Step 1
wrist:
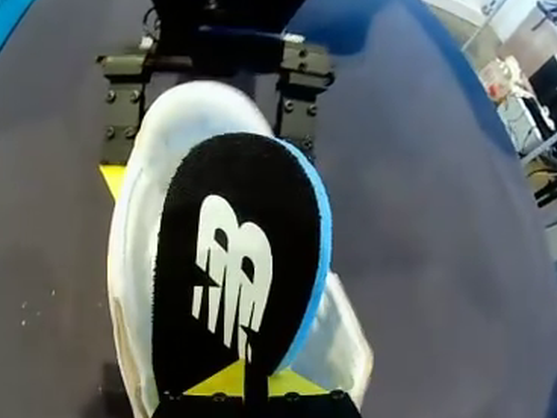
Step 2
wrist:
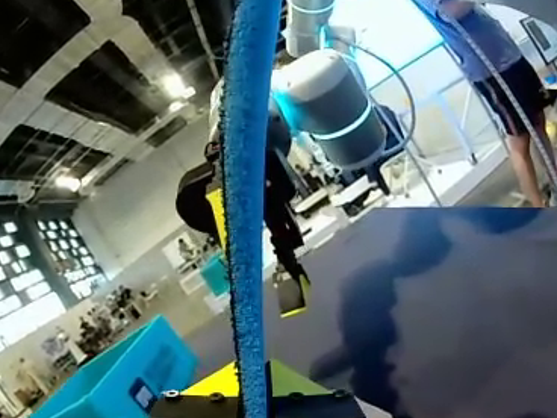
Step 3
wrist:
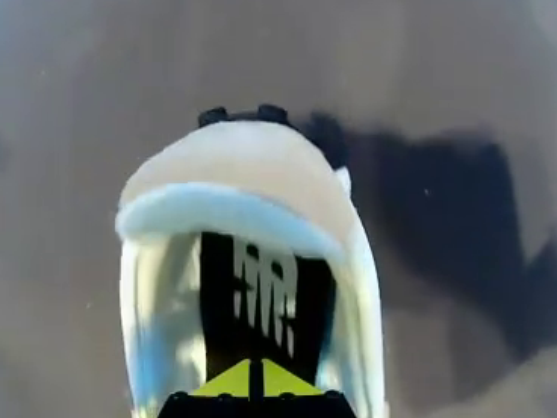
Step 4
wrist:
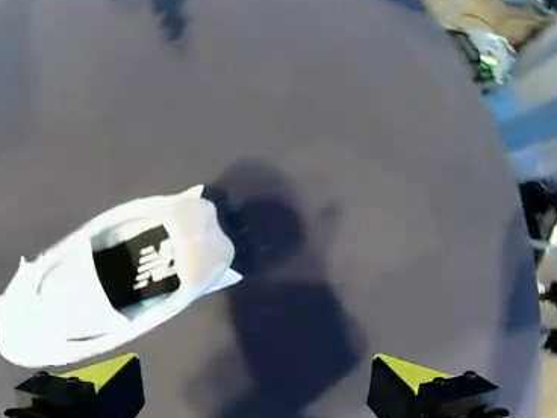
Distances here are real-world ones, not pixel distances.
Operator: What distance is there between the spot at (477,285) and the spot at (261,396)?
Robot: 26.3 cm
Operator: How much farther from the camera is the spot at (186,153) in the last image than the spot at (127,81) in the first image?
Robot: 14.1 cm
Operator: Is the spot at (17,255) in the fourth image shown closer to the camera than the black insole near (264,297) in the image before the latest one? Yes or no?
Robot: No
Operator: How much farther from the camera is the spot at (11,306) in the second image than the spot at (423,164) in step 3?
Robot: 553.0 cm
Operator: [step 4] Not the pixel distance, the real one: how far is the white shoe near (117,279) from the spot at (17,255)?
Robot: 16.7 cm
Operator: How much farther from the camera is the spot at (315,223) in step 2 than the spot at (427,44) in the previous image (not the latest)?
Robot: 150.3 cm
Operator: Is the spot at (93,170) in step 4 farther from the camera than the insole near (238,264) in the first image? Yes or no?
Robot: Yes
